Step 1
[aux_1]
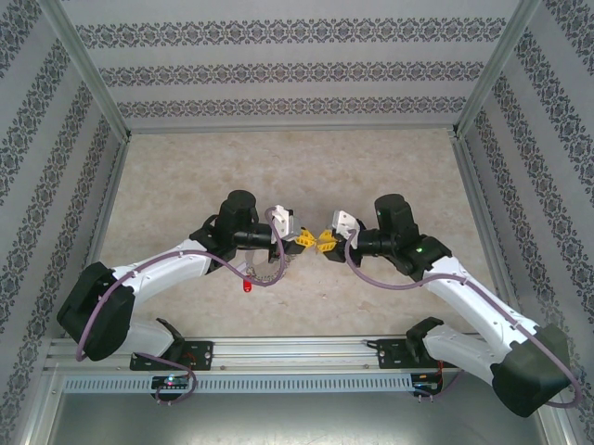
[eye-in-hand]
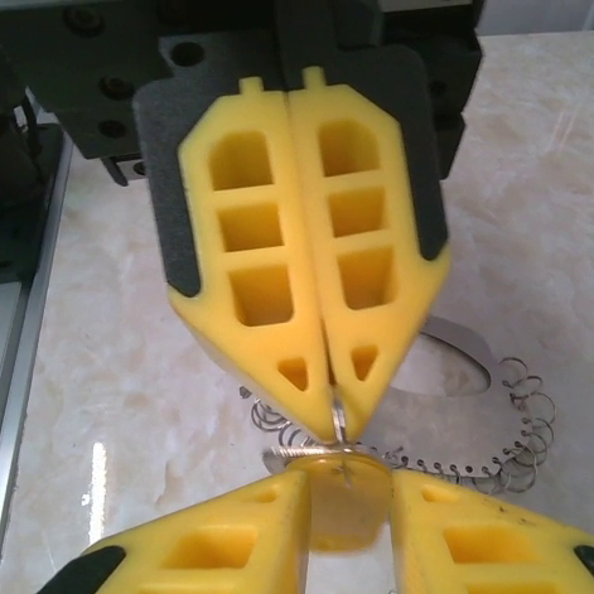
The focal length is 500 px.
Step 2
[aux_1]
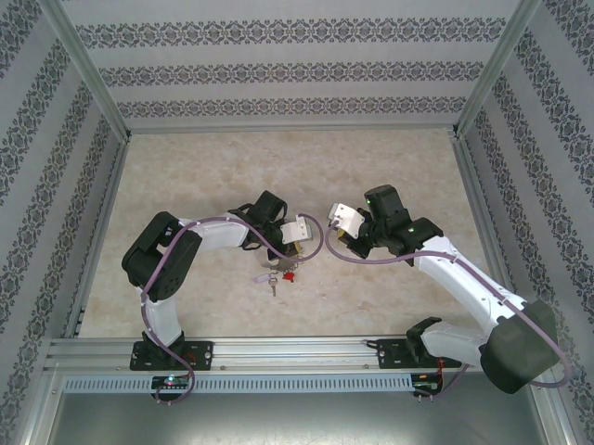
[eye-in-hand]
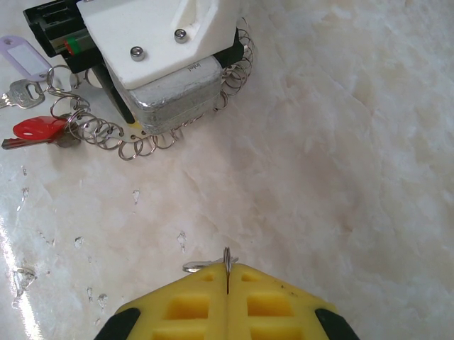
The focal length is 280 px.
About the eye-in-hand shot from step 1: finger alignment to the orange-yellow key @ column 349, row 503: 0.001 metres left, 0.005 metres down
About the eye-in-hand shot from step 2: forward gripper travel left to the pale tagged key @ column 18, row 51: 0.185 metres
